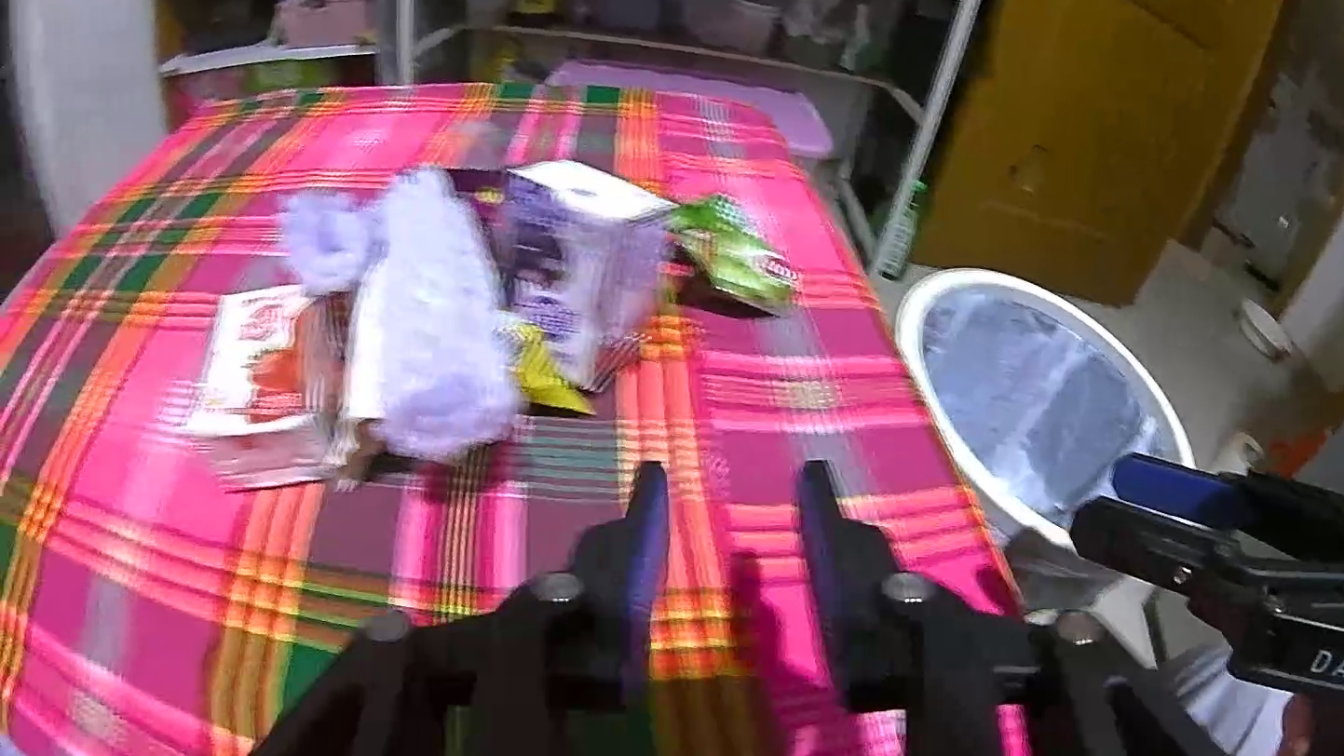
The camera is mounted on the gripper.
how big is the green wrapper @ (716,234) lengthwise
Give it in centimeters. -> About 6.5cm
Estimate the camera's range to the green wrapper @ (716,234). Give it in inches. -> About 10.0in
